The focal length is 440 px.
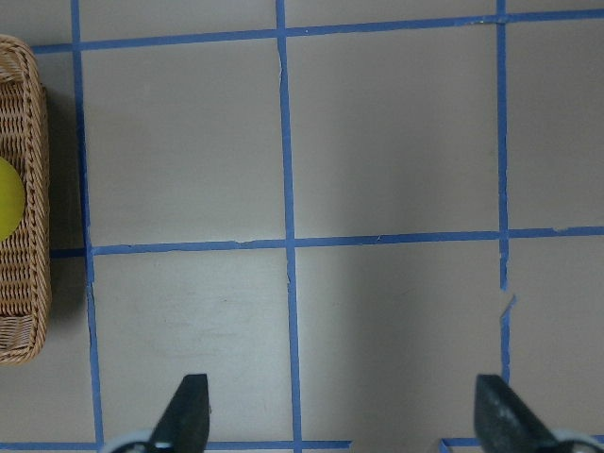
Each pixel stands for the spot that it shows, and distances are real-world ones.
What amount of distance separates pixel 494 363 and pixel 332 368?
0.184 meters

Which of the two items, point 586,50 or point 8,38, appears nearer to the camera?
point 8,38

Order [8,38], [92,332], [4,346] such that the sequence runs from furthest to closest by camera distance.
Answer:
[92,332]
[4,346]
[8,38]

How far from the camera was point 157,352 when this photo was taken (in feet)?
1.699

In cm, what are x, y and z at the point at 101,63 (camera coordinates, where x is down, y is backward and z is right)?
(-19.0, -50.5, -23.4)

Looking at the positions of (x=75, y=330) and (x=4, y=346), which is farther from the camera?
(x=75, y=330)

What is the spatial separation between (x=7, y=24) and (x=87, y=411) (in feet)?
1.538

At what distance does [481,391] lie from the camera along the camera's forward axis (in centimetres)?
14.0

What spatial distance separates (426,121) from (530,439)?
424 mm

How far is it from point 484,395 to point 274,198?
1.266 feet

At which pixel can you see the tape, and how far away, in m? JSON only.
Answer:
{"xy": [8, 198], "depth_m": 0.480}

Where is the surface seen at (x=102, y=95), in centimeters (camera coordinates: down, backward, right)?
(-15.4, -50.7, -23.4)

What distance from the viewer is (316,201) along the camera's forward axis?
0.500 metres

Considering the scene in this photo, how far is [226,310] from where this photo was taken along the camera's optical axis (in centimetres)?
51.1

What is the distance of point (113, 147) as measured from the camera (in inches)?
20.03

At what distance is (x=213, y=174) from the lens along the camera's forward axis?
50.4cm

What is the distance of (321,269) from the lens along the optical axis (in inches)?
19.81

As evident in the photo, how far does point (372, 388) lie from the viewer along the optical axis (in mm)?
507
